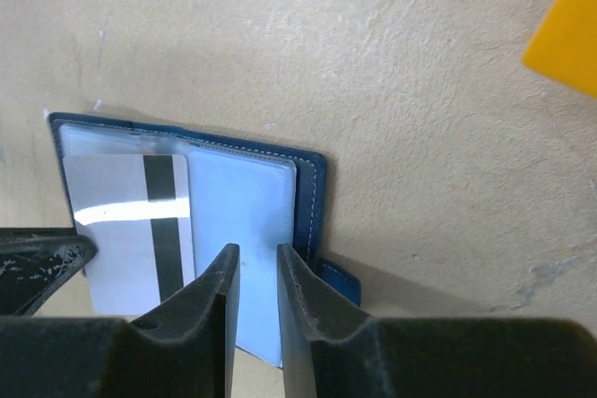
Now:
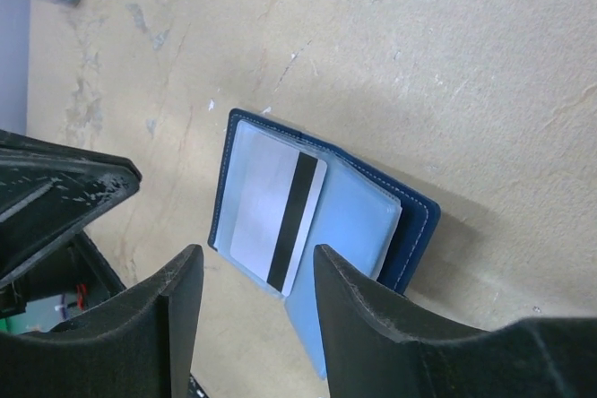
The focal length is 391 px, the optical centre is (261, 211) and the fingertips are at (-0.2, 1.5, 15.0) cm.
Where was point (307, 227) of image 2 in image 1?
[189, 225]
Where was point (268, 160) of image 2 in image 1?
[109, 163]
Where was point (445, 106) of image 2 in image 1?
[262, 48]
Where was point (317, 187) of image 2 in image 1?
[183, 177]
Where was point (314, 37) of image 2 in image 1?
[113, 4]
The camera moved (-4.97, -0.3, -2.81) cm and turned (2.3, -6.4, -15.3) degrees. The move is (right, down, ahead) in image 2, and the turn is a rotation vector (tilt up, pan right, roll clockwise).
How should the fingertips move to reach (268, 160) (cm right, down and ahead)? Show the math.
Match in image 1: (109, 163)
Lens distortion: small
With the camera's turn undone = (109, 163) rotated by (-2.3, 6.4, 15.3) degrees = (173, 149)
Parallax in x = 173 - 268 = -95 px
Pixels from centre = 173 - 261 = -88 px
Depth = (focal length * move right - pixels from centre * move ahead) / parallax = (391 * (-4.97) - (-88) * (-2.81)) / (-95) = (-1943.27 - 247.28) / (-95) = -2190.55 / (-95) = 23.1 cm
Right of the camera = (x - centre x) * depth / focal length = (268 - 261) * 23.1 / 391 = 0.4 cm
Down from the camera = (y - centre y) * depth / focal length = (160 - 211) * 23.1 / 391 = -3.0 cm
Offset = (right, down, depth) - fingertips = (0.4, -3.0, 23.1) - (-0.2, 1.5, 15.0) = (0.6, -4.5, 8.1) cm
If I closed now, would that point be between the fingertips? no
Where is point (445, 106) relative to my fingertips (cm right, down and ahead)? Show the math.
Match in image 1: (262, 48)
Lens distortion: small
With the camera's turn undone = (262, 48) rotated by (-2.3, 6.4, 15.3) degrees = (346, 76)
Parallax in x = 346 - 445 = -99 px
Pixels from centre = 346 - 261 = 85 px
Depth = (focal length * move right - pixels from centre * move ahead) / parallax = (391 * (-4.97) - 85 * (-2.81)) / (-99) = (-1943.27 - (-238.85)) / (-99) = -1704.42 / (-99) = 17.2 cm
Right of the camera = (x - centre x) * depth / focal length = (445 - 261) * 17.2 / 391 = 8.1 cm
Down from the camera = (y - centre y) * depth / focal length = (106 - 211) * 17.2 / 391 = -4.6 cm
Offset = (right, down, depth) - fingertips = (8.1, -4.6, 17.2) - (-0.2, 1.5, 15.0) = (8.3, -6.1, 2.2) cm
If I closed now, would that point be between the fingertips? no
